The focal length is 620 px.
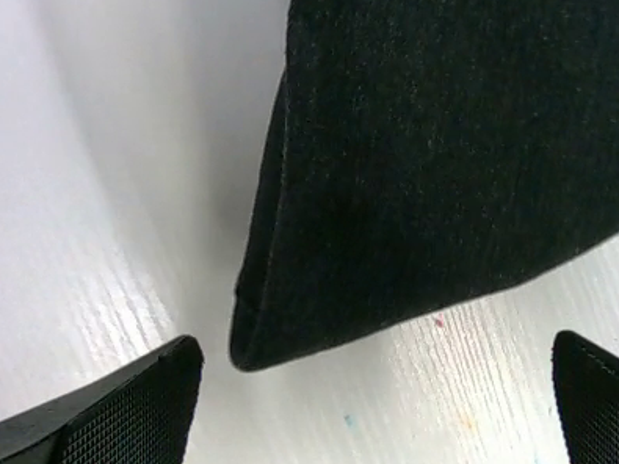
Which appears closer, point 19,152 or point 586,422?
point 586,422

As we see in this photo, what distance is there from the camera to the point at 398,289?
193 millimetres

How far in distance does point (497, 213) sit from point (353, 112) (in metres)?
0.056

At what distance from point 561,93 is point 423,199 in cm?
5.8

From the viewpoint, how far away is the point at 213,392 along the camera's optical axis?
214 mm

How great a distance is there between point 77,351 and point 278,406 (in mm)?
69

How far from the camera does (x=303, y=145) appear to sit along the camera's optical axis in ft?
0.623

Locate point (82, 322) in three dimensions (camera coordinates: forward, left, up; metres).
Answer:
(0.211, 0.075, -0.030)

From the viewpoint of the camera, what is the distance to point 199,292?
0.699 ft

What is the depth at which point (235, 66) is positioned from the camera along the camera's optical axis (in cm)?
21.3

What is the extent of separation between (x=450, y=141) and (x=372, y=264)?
4.6cm

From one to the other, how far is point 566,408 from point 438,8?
12.7 centimetres

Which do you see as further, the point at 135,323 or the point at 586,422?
the point at 135,323

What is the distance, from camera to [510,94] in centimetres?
19.4

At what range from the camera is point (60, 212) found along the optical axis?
0.687 feet

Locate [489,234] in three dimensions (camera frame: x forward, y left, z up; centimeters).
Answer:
(19.4, -5.8, -0.1)

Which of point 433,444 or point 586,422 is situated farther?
point 433,444

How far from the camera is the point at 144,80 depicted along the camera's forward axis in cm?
21.1

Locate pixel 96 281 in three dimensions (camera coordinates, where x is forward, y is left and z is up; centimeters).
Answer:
(21.1, 7.0, -1.7)

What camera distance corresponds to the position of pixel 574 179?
195 millimetres

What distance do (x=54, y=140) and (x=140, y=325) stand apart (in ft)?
0.216
